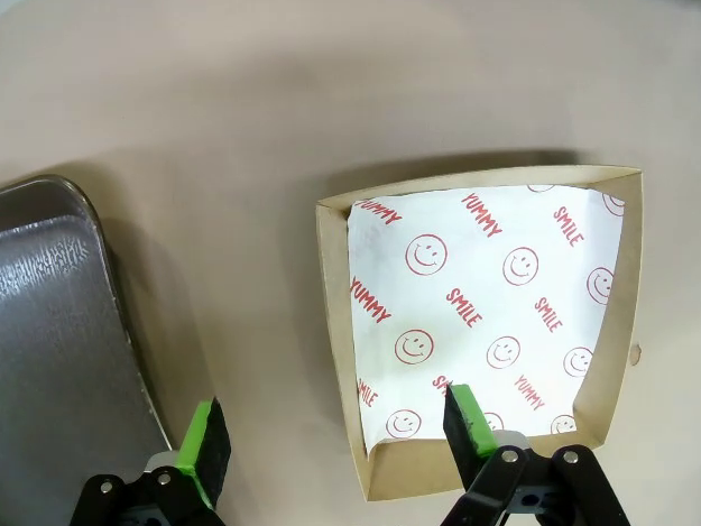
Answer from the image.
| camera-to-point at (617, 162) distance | 165 mm |
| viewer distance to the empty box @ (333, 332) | 154 mm |
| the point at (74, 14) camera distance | 132 mm |
